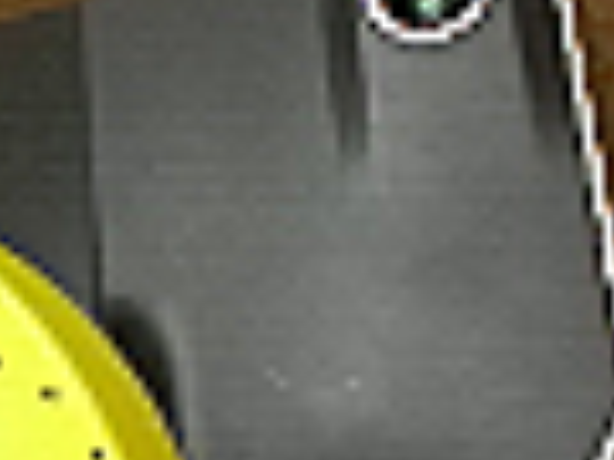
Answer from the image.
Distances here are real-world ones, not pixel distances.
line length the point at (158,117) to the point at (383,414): 182 millimetres
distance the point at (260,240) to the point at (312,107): 68 millimetres
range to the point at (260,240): 452 millimetres
